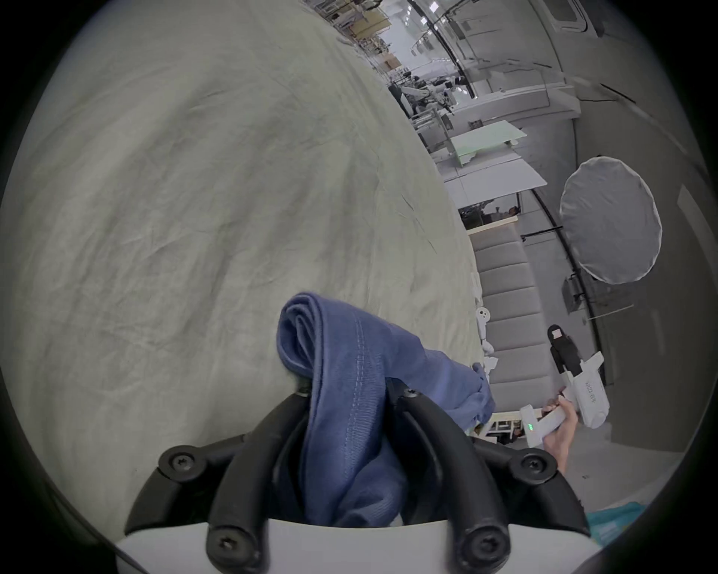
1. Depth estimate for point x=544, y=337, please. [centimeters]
78.8
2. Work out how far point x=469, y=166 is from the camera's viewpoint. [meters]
3.028
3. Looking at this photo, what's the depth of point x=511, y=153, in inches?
101.5
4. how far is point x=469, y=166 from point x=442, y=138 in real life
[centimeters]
167.9
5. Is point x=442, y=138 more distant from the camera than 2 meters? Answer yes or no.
Yes.
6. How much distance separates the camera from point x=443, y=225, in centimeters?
51.8
